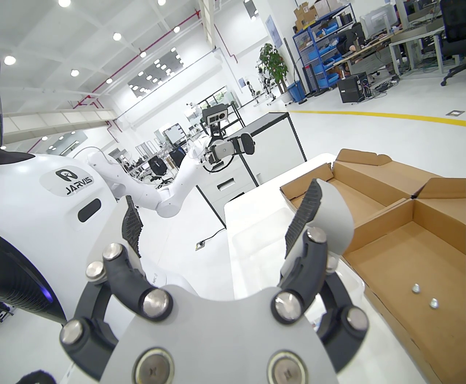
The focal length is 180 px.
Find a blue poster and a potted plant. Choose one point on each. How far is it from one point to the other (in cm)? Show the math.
Blue poster: at (271, 26), depth ≈ 386.8 cm
Potted plant: at (274, 63), depth ≈ 416.9 cm
Difference across the image ≈ 73.1 cm
Depth difference = 416.9 − 386.8 = 30.1 cm
Distance = √(difference across the image² + depth difference²) = √(73.1² + 30.1²) = 79.1 cm
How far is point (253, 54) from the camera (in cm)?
556.1
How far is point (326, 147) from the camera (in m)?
2.312
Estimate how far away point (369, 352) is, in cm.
25.8
